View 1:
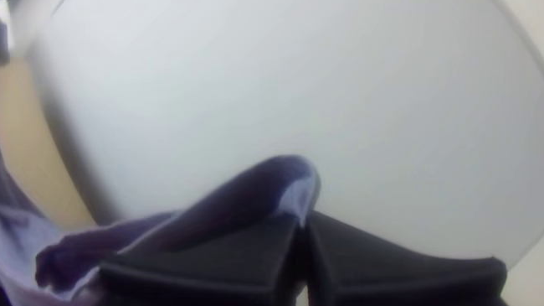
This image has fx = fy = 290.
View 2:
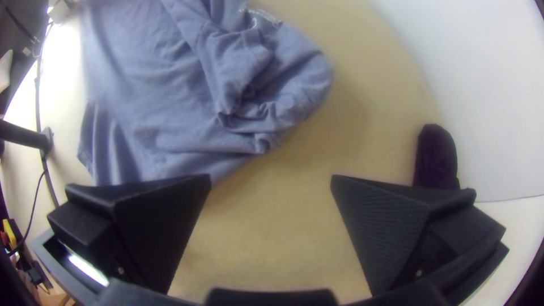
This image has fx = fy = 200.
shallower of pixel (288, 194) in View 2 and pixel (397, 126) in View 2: Pixel (288, 194) in View 2.
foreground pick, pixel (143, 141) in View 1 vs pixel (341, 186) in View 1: Pixel (341, 186) in View 1.
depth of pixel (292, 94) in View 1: 68.6 centimeters.
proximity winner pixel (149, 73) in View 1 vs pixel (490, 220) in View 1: Pixel (490, 220) in View 1.
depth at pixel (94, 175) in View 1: 85.0 centimeters.
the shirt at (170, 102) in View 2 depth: 22.3 centimeters.
